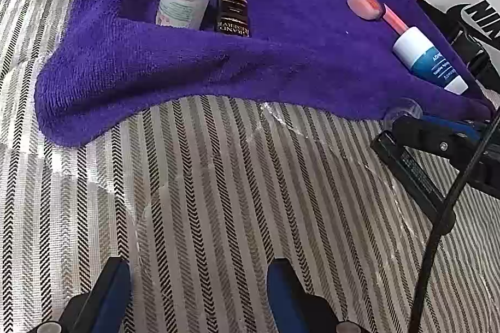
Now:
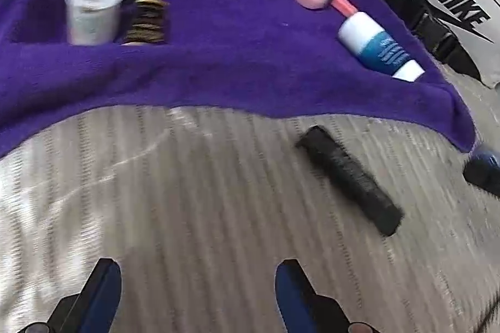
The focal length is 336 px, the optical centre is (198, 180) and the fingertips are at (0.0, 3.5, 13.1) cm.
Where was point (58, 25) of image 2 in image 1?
[143, 10]
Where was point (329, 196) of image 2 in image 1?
[398, 196]
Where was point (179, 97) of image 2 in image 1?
[271, 92]
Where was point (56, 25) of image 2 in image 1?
[141, 9]
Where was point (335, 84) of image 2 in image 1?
[403, 93]
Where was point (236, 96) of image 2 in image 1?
[319, 97]
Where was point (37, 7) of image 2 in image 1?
out of view
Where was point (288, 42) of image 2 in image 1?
[349, 50]
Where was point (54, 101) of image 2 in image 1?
[150, 85]
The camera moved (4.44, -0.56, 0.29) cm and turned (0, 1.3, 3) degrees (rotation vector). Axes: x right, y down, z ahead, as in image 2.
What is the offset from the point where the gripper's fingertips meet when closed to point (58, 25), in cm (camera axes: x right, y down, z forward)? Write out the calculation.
Same point in image 1: (143, 10)
Lens distortion: too large to triangulate
Estimated depth ≈ 18.2 cm
Right of the camera ≈ -8.8 cm
Down from the camera ≈ -9.7 cm
Offset = (right, down, depth) - fingertips = (-8.8, -9.7, 18.2) - (0.0, 3.5, 13.1) = (-8.8, -13.2, 5.1) cm
Would the fingertips close on that exact spot? no
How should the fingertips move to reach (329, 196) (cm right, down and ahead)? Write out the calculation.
Same point in image 1: (398, 196)
Lens distortion: too large to triangulate
Estimated depth ≈ 18.1 cm
Right of the camera ≈ 7.5 cm
Down from the camera ≈ 0.9 cm
Offset = (right, down, depth) - fingertips = (7.5, 0.9, 18.1) - (0.0, 3.5, 13.1) = (7.5, -2.6, 5.0) cm
Would the fingertips close on that exact spot? no
